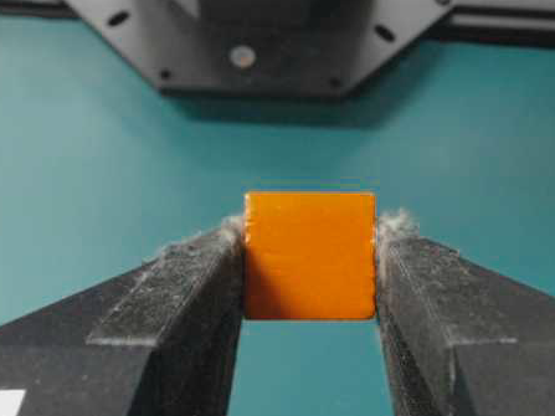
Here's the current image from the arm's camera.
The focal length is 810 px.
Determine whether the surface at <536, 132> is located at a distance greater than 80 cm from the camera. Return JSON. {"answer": false}
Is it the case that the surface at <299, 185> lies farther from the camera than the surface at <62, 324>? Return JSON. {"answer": true}
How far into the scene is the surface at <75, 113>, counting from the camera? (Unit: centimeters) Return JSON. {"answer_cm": 35}
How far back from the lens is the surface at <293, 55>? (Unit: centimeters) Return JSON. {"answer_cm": 35}
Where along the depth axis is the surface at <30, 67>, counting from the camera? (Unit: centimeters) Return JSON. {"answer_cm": 36}
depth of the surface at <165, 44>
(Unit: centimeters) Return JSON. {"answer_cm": 35}
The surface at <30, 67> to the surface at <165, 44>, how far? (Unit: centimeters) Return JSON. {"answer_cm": 6}
